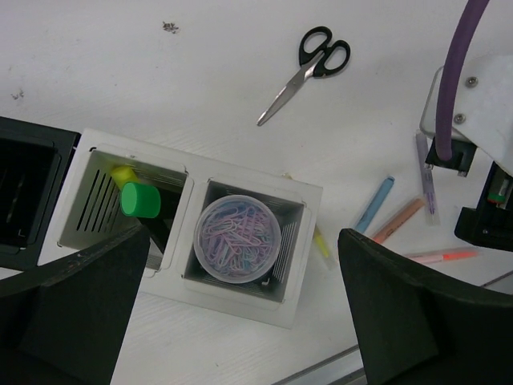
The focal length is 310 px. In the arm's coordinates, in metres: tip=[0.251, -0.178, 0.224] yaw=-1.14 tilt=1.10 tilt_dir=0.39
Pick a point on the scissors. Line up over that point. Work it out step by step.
Scissors: pixel (313, 62)
Going straight down, the gripper lands at: (236, 243)
Error right in the picture ~ 0.096 m
Error up in the picture ~ 0.234 m
Picture right, in the arm's axes = (cos(yaw), sin(yaw)) = (cos(-1.14), sin(-1.14)) = (0.418, -0.909)
Picture up, in the arm's axes = (-sin(yaw), cos(yaw)) = (0.909, 0.418)
Move = error right * picture right + error up * picture up = 0.096 * (0.418, -0.909) + 0.234 * (0.909, 0.418) = (0.253, 0.011) m
Goal = tip + move = (0.251, -0.178) + (0.253, 0.011) = (0.504, -0.167) m
Length of the move = sqrt(0.253**2 + 0.011**2) = 0.253 m
Lined up to begin with (within 0.02 m)? 0.253 >= 0.02, so no
